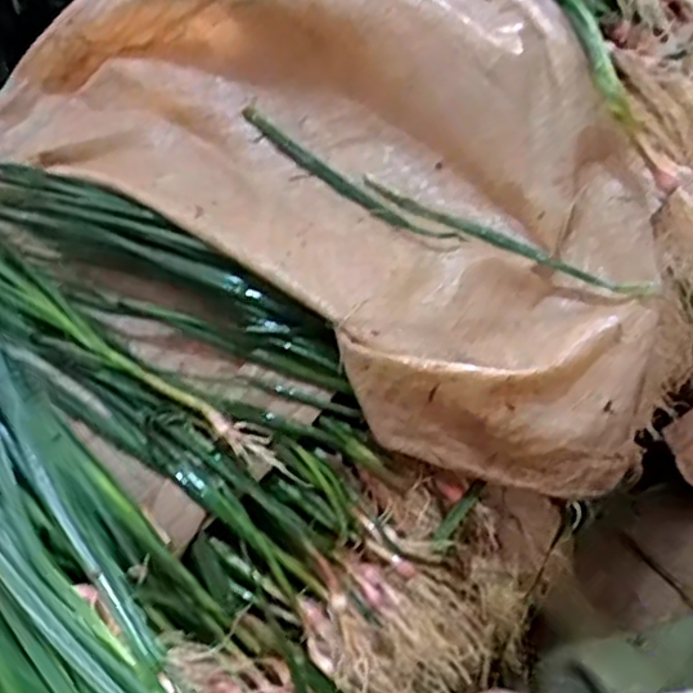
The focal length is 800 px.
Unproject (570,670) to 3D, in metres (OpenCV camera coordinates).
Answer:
(0.167, 0.242, 0.590)

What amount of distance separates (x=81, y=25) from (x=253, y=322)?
0.928 feet

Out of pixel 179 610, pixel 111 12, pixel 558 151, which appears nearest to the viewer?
pixel 179 610

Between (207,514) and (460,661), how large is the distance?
0.184 metres

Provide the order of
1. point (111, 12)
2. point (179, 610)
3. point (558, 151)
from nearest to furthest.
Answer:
point (179, 610), point (558, 151), point (111, 12)

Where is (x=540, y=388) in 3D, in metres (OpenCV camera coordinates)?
(0.114, 0.025, 0.473)

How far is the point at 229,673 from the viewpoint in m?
0.451

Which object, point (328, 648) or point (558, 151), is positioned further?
point (558, 151)

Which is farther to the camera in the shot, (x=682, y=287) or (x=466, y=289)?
(x=682, y=287)

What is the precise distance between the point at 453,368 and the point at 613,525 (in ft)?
1.279

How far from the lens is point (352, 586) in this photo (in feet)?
1.612

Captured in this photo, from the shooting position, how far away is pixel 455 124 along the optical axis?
52.8 centimetres

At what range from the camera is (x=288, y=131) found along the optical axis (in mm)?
589

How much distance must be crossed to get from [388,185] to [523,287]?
0.389 feet

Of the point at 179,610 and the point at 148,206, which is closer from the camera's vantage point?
the point at 179,610

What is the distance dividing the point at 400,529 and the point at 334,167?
253 mm

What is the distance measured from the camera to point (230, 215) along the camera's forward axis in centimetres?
53.3

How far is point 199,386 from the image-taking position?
0.522 meters

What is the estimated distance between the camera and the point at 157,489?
50.0cm

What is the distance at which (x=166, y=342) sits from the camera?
1.813 ft

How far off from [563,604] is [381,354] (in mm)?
286

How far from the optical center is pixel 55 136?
2.069ft

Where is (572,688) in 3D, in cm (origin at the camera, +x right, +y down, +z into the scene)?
(17.0, 25.7, 59.3)
